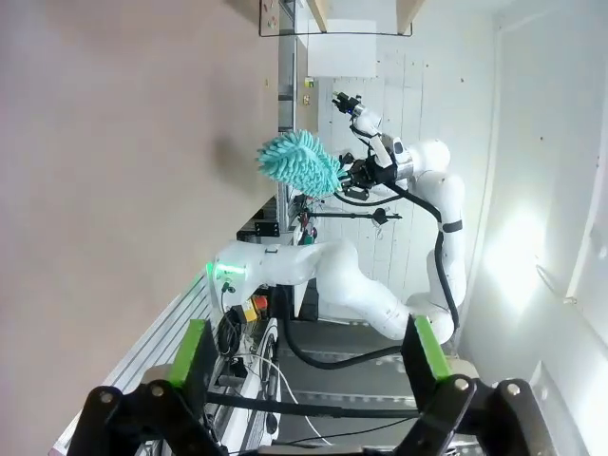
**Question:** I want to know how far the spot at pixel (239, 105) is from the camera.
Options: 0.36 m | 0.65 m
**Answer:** 0.65 m

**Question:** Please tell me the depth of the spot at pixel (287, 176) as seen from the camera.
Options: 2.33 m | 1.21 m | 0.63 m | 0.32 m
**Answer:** 0.63 m

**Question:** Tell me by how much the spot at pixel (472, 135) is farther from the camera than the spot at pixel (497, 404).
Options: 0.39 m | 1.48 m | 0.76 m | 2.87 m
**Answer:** 2.87 m

